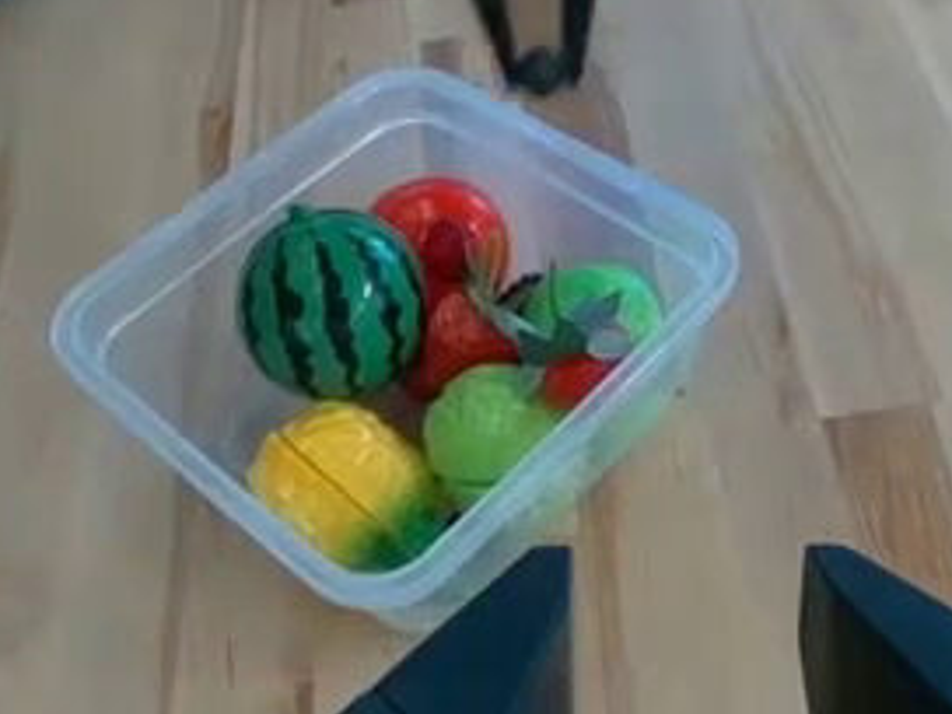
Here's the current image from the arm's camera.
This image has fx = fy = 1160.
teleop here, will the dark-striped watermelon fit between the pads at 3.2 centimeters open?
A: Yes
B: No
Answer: B
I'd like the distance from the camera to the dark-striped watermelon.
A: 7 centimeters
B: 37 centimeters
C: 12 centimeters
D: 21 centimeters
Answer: B
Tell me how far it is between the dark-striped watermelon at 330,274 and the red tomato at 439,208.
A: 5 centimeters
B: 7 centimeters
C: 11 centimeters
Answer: A
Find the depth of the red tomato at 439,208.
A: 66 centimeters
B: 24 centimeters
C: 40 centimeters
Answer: C
